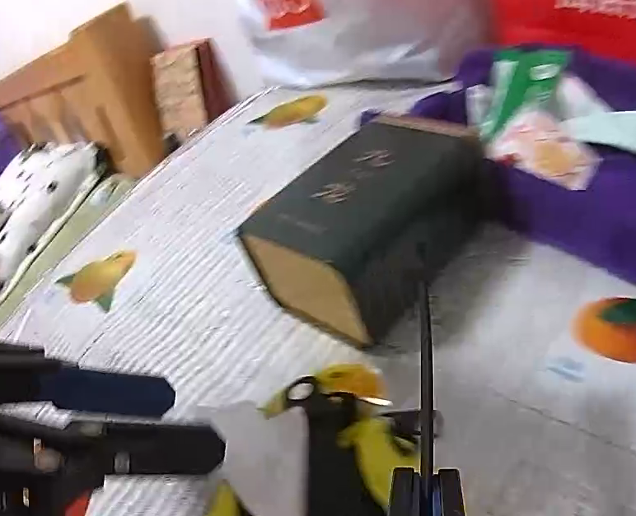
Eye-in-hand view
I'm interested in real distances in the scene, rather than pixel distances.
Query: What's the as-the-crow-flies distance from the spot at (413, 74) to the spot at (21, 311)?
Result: Approx. 420 millimeters
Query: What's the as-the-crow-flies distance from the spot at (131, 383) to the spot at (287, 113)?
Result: Approx. 363 millimeters
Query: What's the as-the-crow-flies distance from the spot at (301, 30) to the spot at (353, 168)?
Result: Approx. 266 millimeters
